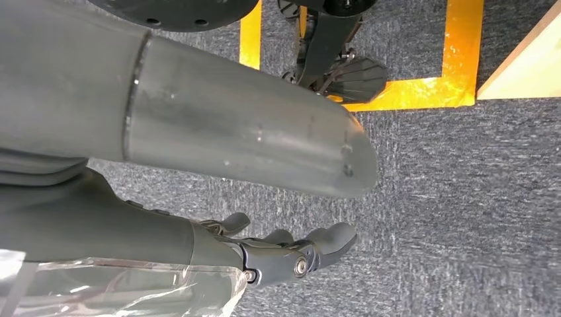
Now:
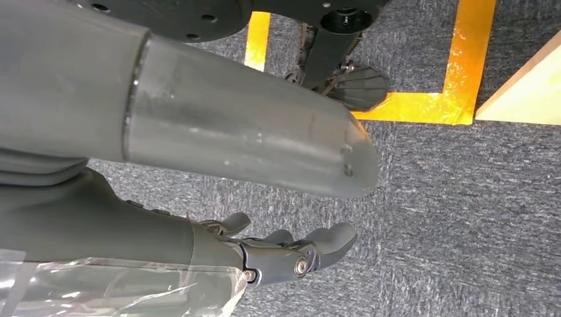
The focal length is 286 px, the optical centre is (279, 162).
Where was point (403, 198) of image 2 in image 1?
[413, 185]
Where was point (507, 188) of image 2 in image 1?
[516, 165]
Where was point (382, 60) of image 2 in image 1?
[377, 50]
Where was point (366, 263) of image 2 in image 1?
[381, 256]
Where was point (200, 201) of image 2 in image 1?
[206, 209]
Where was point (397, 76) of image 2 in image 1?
[394, 64]
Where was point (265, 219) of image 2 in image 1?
[274, 221]
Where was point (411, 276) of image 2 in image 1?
[429, 264]
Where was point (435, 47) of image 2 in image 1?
[430, 32]
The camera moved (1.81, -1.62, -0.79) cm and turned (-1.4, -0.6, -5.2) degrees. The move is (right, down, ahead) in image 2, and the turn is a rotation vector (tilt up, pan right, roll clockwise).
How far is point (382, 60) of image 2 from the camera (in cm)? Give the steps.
Match in image 1: (377, 50)
Lens distortion: small
Without the rotation = (377, 50) rotated by (1.4, 0.6, 5.2) degrees = (392, 51)
Disparity in x = 392 − 382 = 10 px
Pixels from centre = 392 − 279 = 113 px
Depth = (focal length × move right − pixels from centre × move ahead) ÷ disparity = (286 × 1.81 − 113 × (-0.79)) ÷ 10 = (517.66 − (-89.27)) ÷ 10 = 606.93 ÷ 10 = 60.7 cm
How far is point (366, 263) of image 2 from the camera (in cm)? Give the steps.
Match in image 1: (381, 256)
Lens distortion: small
Without the rotation = (381, 256) rotated by (1.4, 0.6, 5.2) degrees = (375, 258)
Disparity in x = 375 − 366 = 9 px, too small to triangulate
Depth ≈ 62.0 cm
